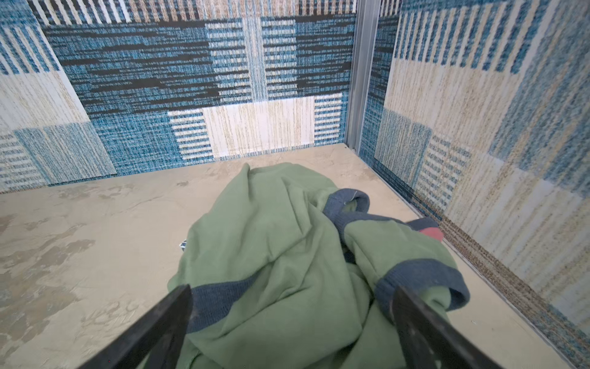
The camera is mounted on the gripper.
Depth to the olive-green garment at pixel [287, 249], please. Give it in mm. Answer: 147 mm.
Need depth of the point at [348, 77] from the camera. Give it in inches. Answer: 19.2 in.
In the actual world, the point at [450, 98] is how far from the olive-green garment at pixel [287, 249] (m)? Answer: 0.314 m.
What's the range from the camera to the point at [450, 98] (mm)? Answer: 295 mm.
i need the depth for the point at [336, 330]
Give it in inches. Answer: 4.5 in.
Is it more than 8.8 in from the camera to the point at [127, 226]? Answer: Yes.
